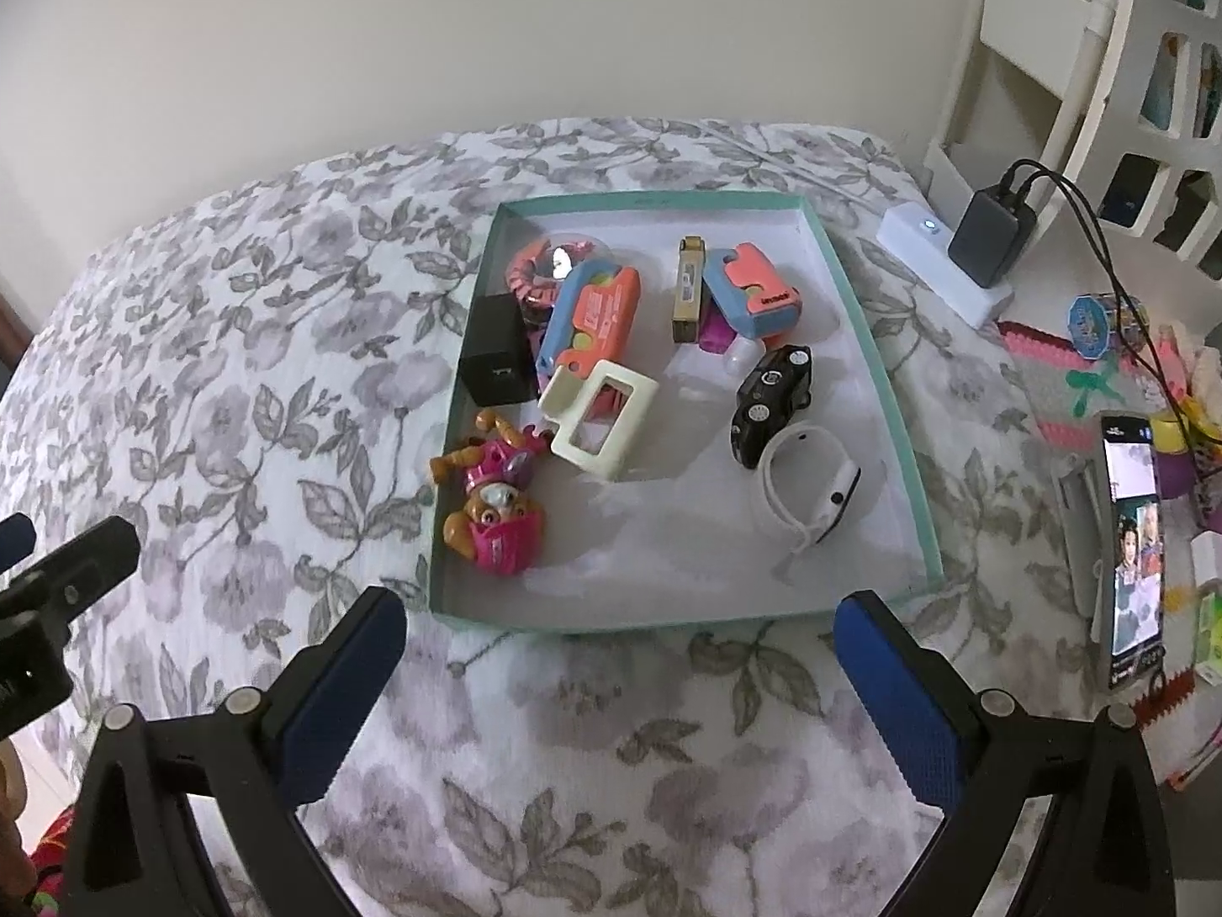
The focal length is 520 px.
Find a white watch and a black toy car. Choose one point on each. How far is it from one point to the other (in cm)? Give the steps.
White watch: at (800, 441), depth ≈ 26.1 cm
Black toy car: at (776, 391), depth ≈ 24.4 cm
Gap across the image ≈ 3.0 cm
Depth gap = 26.1 - 24.4 = 1.7 cm
Straight-line distance = sqrt(gap across the image^2 + depth gap^2) = sqrt(3.0^2 + 1.7^2) = 3.4 cm
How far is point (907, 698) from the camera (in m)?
0.073
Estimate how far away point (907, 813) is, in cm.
16.3
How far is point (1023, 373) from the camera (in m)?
0.298
